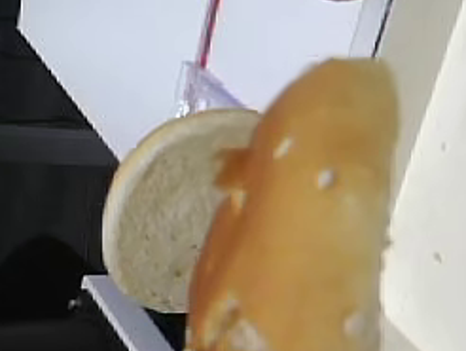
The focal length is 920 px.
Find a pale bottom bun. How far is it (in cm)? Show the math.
Location: (163, 200)
Edge pixels: (129, 296), (199, 113)
Size in pixels = sqrt((199 - 129)^2 + (296 - 113)^2) = 196 px
Physical size ≈ 8.0 cm
Distance = focal length * physical size / size in pixels = 920 * 8.0 / 196 = 37.6 cm
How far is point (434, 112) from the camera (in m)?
0.340
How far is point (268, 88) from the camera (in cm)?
44.5
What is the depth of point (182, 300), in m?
0.386
